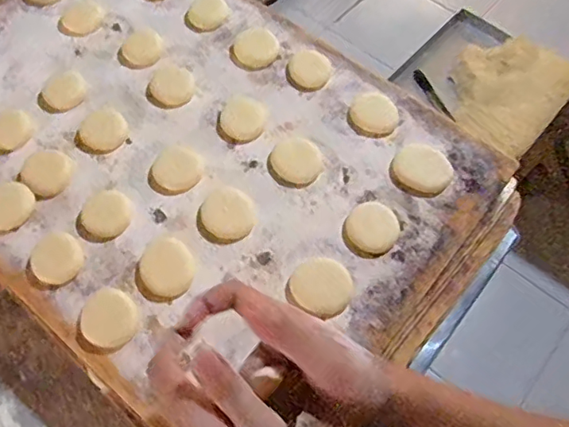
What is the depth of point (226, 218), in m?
0.51
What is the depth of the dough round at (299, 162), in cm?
54.6
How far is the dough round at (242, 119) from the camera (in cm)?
56.9
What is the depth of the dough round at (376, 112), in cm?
57.8
